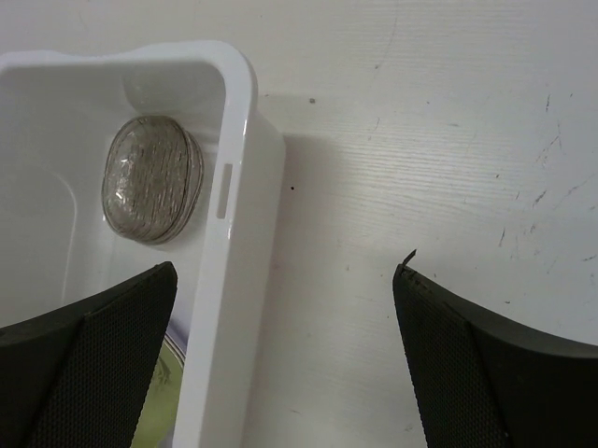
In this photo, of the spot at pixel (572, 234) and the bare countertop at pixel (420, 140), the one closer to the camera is the spot at pixel (572, 234).
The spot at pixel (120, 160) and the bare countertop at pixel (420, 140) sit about 0.356 m from each other.
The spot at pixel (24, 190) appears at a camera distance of 0.404 m.
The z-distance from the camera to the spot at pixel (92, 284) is 0.482 m.
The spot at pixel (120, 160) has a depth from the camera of 0.454 m.
